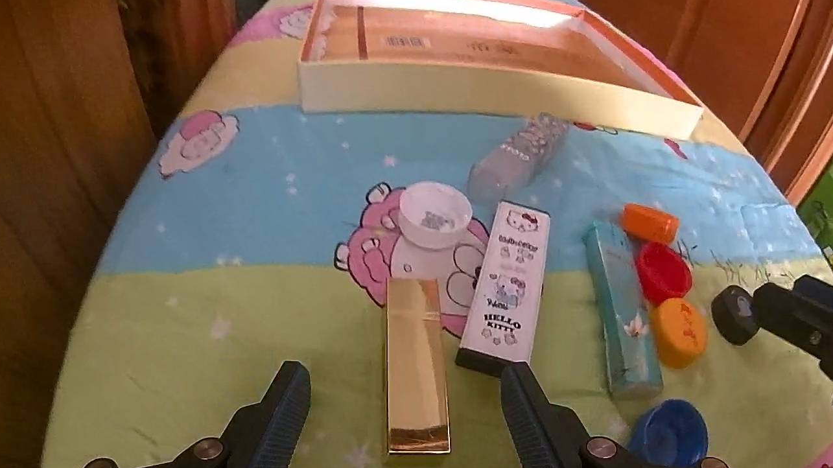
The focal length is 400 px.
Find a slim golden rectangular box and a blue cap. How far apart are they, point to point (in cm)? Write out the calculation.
Slim golden rectangular box: pixel (417, 387), depth: about 11.4 cm
Blue cap: pixel (669, 433), depth: about 11.2 cm
Offset in the image plane: about 9.5 cm
Depth offset = 11.4 - 11.2 = 0.2 cm
Straight-line distance = sqrt(offset in the image plane^2 + depth offset^2) = sqrt(9.5^2 + 0.2^2) = 9.5 cm
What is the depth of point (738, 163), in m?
0.257
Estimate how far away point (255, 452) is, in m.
0.074
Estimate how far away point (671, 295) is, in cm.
14.8
